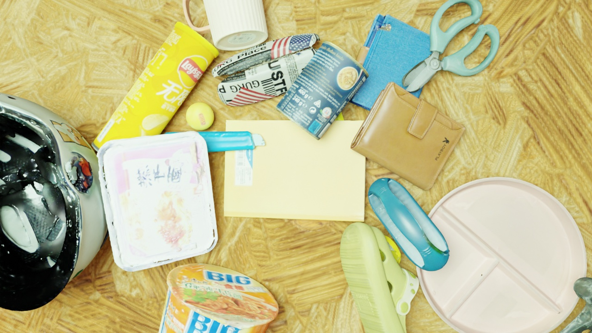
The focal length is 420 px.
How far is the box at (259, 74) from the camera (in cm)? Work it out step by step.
Edge pixels: (212, 73), (319, 37)
True size ≈ 16.2 cm
Size in pixels = √((319 − 212)² + (73 − 37)²) = 113 px
Distance = focal length × true size / size in pixels = 420 × 16.2 / 113 = 60.2 cm
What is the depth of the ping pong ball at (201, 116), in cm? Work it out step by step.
Edge pixels: (185, 116), (214, 116)
True size ≈ 4.2 cm
Size in pixels = 214 − 185 = 29 px
Distance = focal length × true size / size in pixels = 420 × 4.2 / 29 = 60.8 cm
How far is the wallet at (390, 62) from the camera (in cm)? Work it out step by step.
Edge pixels: (407, 24), (368, 110)
True size ≈ 13.5 cm
Size in pixels = √((407 − 368)² + (110 − 24)²) = 94 px
Distance = focal length × true size / size in pixels = 420 × 13.5 / 94 = 60.3 cm
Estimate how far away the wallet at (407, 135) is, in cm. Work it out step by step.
Edge pixels: (369, 111), (448, 157)
True size ≈ 12.7 cm
Size in pixels = √((448 − 369)² + (157 − 111)²) = 91 px
Distance = focal length × true size / size in pixels = 420 × 12.7 / 91 = 58.6 cm
